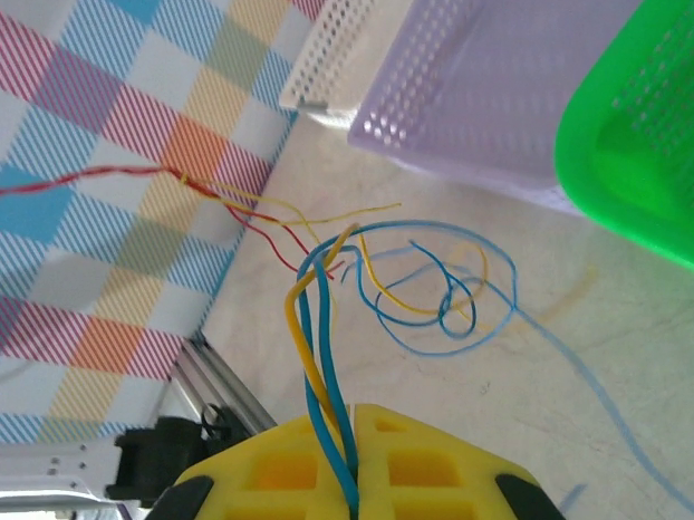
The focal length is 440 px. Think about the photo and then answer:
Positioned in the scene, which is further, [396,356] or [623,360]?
[396,356]

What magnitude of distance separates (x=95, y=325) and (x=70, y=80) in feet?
1.191

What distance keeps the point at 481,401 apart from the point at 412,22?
0.378m

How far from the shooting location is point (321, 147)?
657 mm

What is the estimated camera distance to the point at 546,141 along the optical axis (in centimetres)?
38.1

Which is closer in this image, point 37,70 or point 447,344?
point 447,344

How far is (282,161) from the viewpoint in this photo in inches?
28.92

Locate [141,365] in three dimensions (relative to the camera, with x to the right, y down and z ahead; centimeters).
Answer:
(-35.5, 18.2, 74.8)

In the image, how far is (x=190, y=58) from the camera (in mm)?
681

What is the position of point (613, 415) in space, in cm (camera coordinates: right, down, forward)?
(17.2, 10.1, 28.1)

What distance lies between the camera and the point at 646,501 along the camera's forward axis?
255 mm

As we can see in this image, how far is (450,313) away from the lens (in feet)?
1.305

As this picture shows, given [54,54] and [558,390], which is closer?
[558,390]

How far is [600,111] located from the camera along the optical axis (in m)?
0.262

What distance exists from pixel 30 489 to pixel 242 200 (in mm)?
505

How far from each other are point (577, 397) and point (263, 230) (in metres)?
0.519

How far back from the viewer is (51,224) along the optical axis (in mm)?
624

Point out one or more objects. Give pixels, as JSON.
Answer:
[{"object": "yellow cable", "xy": [297, 334]}, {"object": "blue cable", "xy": [325, 350]}]
